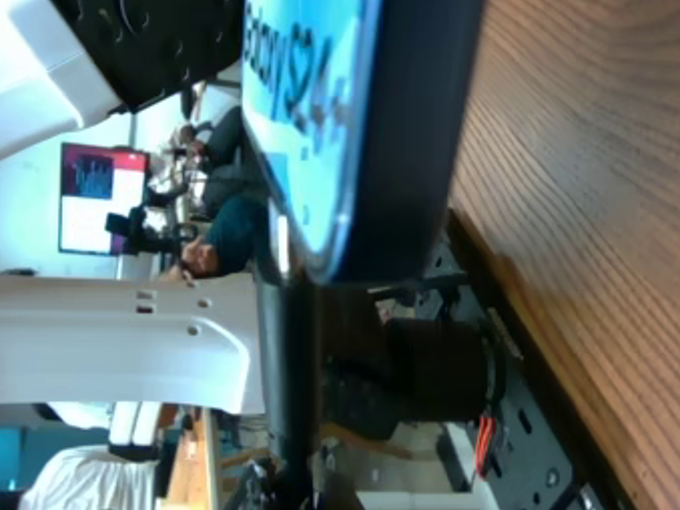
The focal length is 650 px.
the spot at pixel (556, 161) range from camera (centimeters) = 40.7
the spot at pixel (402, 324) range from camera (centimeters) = 39.8
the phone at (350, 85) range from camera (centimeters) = 4.0
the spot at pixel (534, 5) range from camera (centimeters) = 44.5
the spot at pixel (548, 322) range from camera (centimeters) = 39.8
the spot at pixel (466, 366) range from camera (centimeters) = 38.8
